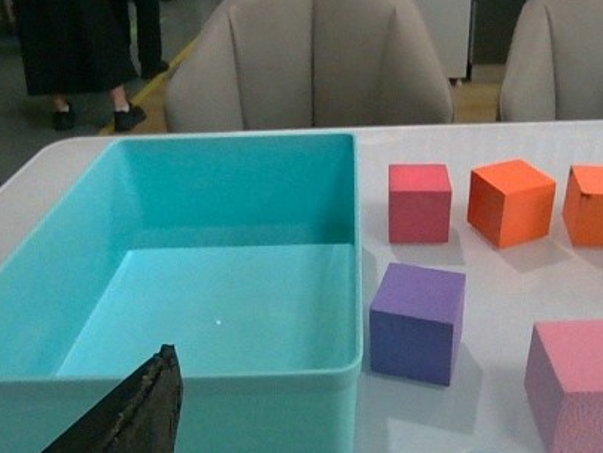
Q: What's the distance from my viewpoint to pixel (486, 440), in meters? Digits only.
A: 0.383
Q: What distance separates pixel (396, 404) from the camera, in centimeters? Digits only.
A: 41.7
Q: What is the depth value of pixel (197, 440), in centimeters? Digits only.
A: 34.0
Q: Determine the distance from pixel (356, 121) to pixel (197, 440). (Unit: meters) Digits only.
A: 0.793
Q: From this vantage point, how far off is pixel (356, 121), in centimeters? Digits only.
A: 105.4
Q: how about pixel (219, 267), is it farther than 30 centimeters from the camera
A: Yes
